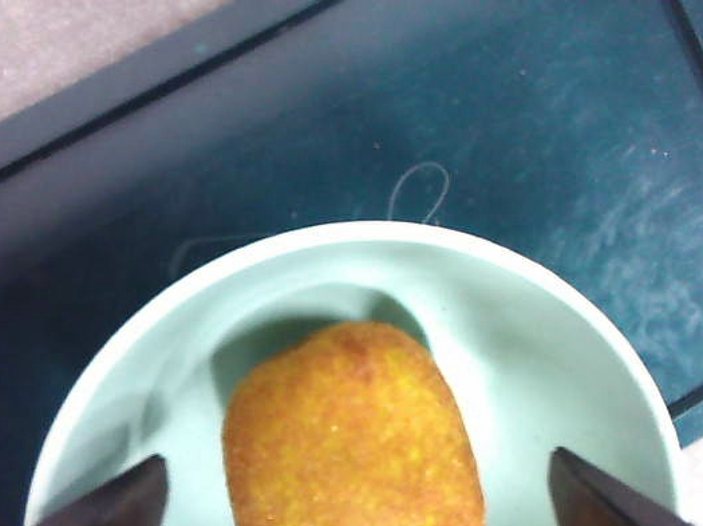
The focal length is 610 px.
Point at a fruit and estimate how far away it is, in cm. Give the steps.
Pixel: (354, 479)
Edges: (233, 512), (475, 459)
Span in the image = √((475 − 233)² + (512 − 459)²) = 248 px
Real span ≈ 5.3 cm
Distance = focal length × real span ÷ span in the image = 610 × 5.3 ÷ 248 = 13.0 cm
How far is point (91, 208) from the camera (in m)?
0.157
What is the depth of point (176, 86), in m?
0.158
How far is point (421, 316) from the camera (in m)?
0.154
